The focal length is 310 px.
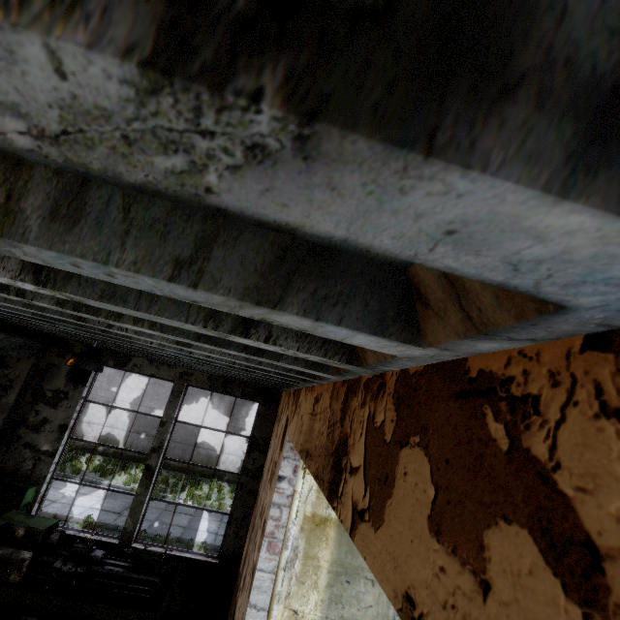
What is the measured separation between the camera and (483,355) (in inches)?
26.6

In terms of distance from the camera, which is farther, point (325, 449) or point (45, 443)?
point (45, 443)

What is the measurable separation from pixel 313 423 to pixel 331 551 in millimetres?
2288

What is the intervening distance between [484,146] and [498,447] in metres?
0.55

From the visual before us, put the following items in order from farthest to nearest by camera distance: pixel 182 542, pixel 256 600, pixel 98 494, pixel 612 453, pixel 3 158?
pixel 98 494 → pixel 182 542 → pixel 256 600 → pixel 3 158 → pixel 612 453

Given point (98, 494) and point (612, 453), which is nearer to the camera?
point (612, 453)

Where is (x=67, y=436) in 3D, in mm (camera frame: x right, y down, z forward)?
(-5064, 2638, 6469)

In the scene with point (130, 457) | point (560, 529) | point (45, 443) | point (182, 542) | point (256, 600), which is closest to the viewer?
point (560, 529)

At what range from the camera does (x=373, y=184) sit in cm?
27

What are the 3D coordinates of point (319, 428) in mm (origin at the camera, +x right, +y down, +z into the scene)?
(64, 829, 2166)

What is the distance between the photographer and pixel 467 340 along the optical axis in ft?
2.02

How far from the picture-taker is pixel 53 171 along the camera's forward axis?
674 millimetres

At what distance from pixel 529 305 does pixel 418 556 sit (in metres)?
0.64

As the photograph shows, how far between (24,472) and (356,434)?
7969 millimetres

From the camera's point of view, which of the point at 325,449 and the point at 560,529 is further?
the point at 325,449

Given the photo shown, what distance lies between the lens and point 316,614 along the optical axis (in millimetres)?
3445

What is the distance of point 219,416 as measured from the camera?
16.1m

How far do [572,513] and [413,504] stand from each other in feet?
1.46

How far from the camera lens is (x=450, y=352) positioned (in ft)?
2.38

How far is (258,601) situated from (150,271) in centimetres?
435

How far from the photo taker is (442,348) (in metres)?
0.71

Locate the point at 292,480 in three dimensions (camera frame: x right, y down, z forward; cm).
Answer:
(-22, 211, 384)

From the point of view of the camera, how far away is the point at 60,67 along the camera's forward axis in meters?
0.23
